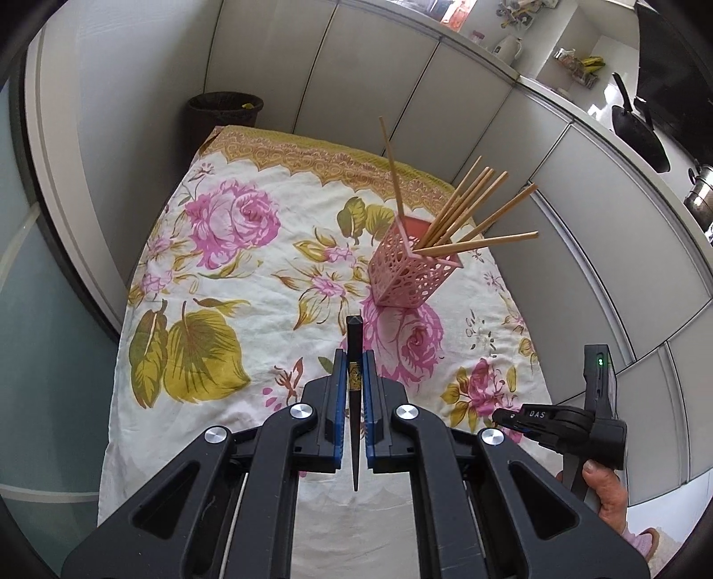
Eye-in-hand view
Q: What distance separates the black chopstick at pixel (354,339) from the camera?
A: The range from the camera to the black chopstick at pixel (354,339) is 11.7 centimeters.
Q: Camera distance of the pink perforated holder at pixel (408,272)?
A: The pink perforated holder at pixel (408,272) appears at a camera distance of 30.7 centimeters.
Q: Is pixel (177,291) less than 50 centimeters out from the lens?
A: yes
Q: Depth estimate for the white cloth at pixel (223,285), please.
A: The white cloth at pixel (223,285) is at a depth of 29.1 centimeters.
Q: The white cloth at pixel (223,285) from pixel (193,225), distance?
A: Going straight from the white cloth at pixel (223,285) to pixel (193,225) covers 11.1 centimeters.
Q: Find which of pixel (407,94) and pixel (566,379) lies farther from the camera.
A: For pixel (407,94) versus pixel (566,379), the deeper object is pixel (407,94).
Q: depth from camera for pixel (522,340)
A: Pixel (522,340) lies at roughly 41.7 centimeters from the camera.
